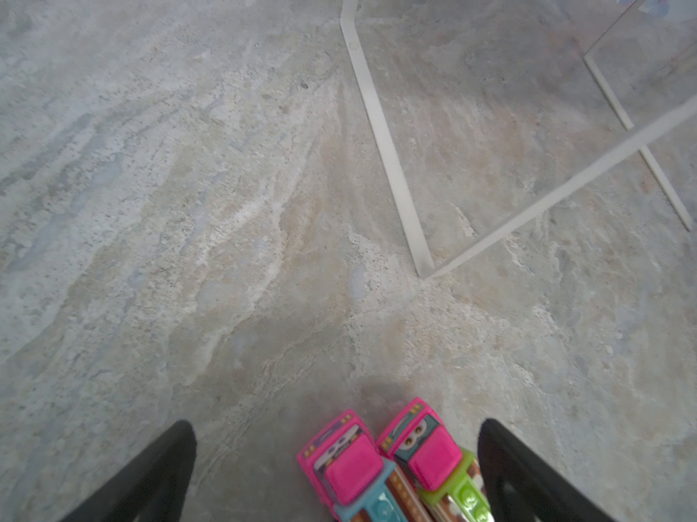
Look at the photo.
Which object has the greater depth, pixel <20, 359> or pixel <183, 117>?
Pixel <183, 117>, it's more distant.
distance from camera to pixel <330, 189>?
Maybe 17.9 centimeters.
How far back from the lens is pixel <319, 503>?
I'd say 12.1 centimeters.
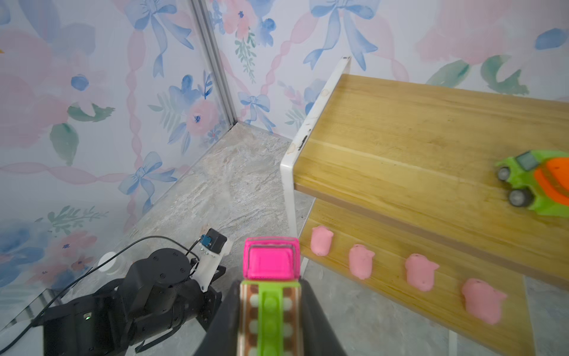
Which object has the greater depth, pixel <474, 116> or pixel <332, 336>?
Pixel <474, 116>, it's more distant.
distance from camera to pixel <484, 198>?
Maybe 15.9 centimeters.
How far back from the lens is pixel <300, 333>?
I'd say 7.4 centimeters.
